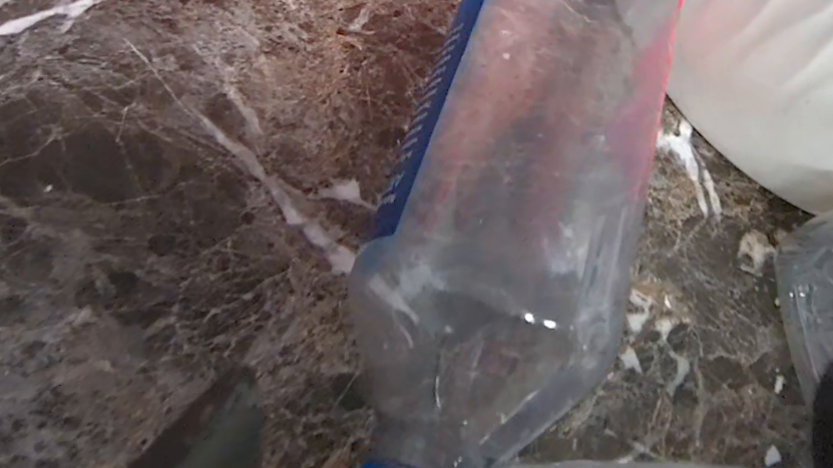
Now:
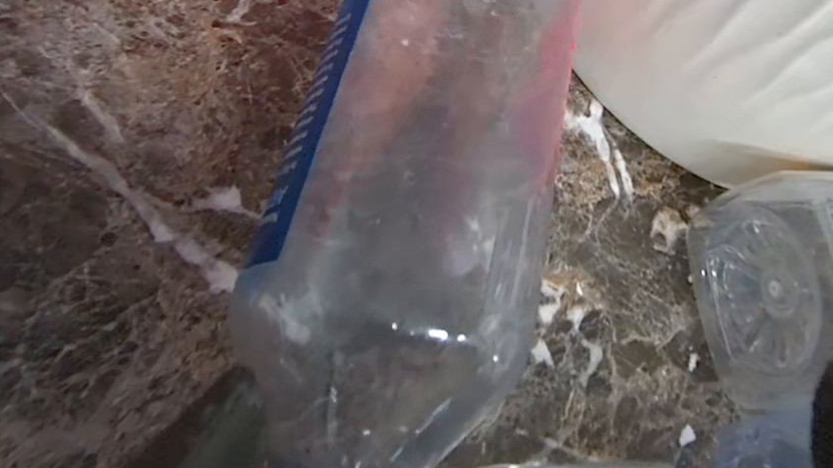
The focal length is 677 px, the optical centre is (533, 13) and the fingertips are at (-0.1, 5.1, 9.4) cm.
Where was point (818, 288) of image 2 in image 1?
out of view
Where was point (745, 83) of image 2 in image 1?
out of view
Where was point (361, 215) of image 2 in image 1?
[465, 214]
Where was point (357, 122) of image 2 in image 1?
[462, 127]
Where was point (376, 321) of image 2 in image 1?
[477, 311]
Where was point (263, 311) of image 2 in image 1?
[378, 292]
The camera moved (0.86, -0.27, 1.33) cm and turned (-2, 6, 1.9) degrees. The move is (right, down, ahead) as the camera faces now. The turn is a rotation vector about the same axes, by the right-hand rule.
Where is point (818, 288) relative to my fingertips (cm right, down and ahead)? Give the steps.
Same point in image 1: out of view, so can't triangulate
Depth: about 18.3 cm
Right of the camera: about 7.8 cm
Down from the camera: about 7.0 cm
Offset = (right, down, depth) - fingertips = (7.8, 7.0, 18.3) - (-0.1, 5.1, 9.4) = (7.9, 1.9, 8.9) cm
Would closing now pinch that exact spot? no
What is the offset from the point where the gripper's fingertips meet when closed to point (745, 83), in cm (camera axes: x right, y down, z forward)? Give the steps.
Same point in image 1: out of view, so can't triangulate
Depth: about 20.3 cm
Right of the camera = (x - centre x) * depth / focal length = (745 - 533) * 20.3 / 677 = 6.4 cm
Down from the camera = (y - centre y) * depth / focal length = (83 - 13) * 20.3 / 677 = 2.1 cm
Offset = (right, down, depth) - fingertips = (6.4, 2.1, 20.3) - (-0.1, 5.1, 9.4) = (6.5, -3.0, 10.9) cm
Would closing now pinch that exact spot? no
